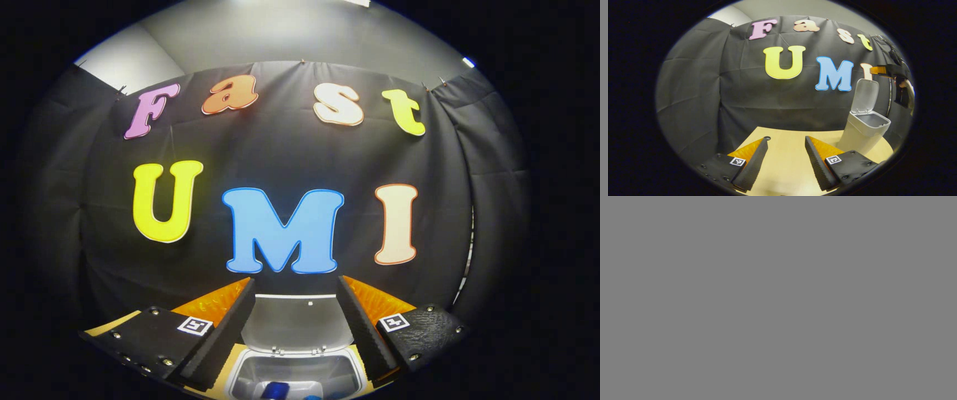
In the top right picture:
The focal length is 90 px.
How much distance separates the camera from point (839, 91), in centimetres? The depth of point (839, 91) is 55.6 centimeters.
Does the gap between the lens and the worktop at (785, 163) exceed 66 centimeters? nope
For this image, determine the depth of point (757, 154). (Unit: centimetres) The photo places point (757, 154) at a depth of 7.8 centimeters.
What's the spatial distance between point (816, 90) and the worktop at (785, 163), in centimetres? The estimated distance from the worktop at (785, 163) to point (816, 90) is 55.2 centimeters.
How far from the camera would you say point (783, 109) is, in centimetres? The camera sees point (783, 109) at a depth of 66.2 centimeters.
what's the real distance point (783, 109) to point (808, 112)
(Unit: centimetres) Point (783, 109) and point (808, 112) are 18.7 centimeters apart.
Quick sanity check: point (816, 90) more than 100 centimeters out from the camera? nope
